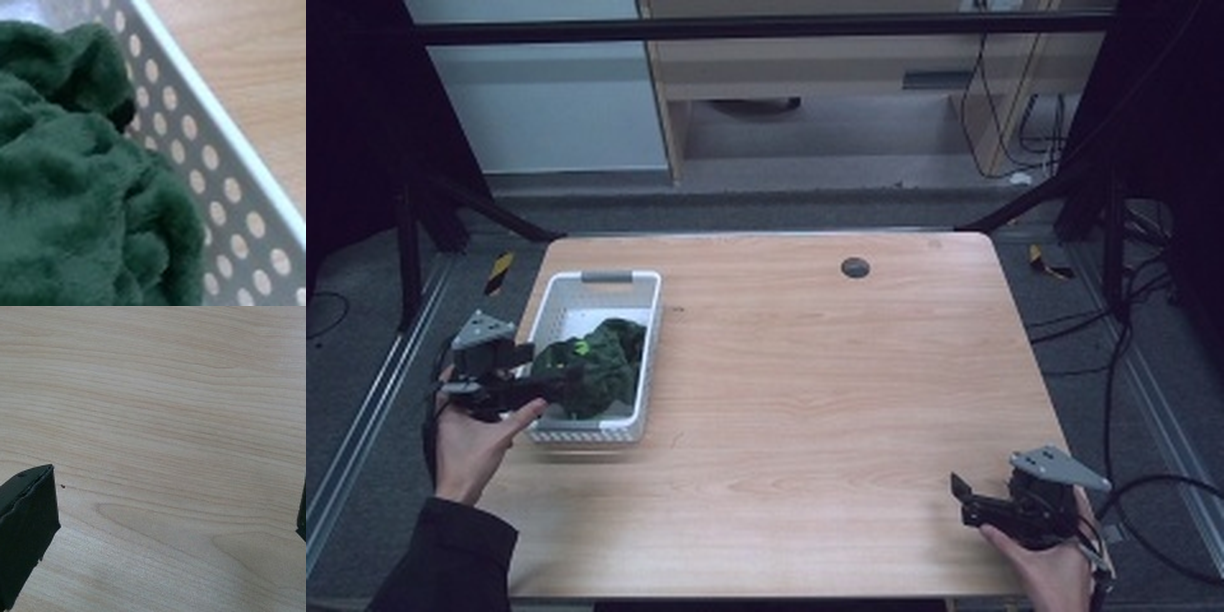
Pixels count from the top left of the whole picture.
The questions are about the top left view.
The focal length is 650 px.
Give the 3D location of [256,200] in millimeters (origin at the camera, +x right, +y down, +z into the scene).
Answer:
(32, 15, 212)

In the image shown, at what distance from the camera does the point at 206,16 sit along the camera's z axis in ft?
1.184

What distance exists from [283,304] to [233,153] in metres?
0.051

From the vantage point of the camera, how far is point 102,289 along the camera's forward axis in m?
0.166

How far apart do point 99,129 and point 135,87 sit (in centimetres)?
5.6

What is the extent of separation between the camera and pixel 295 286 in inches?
8.14

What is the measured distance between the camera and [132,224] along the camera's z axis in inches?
7.87

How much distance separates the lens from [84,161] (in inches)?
7.56

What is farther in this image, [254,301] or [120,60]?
[120,60]

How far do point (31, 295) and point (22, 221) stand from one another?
0.091ft

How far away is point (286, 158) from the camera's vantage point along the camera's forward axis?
315 millimetres

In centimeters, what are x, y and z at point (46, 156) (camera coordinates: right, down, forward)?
(-3.2, 0.1, 18.7)

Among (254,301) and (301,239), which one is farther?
(254,301)

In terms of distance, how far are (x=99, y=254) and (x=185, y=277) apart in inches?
1.95

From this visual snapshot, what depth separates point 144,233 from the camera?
206 millimetres

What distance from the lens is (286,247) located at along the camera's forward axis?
0.674 ft

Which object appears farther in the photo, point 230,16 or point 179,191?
point 230,16

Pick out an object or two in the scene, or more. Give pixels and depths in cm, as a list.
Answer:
- dark green cloth (22,247): 16.2 cm
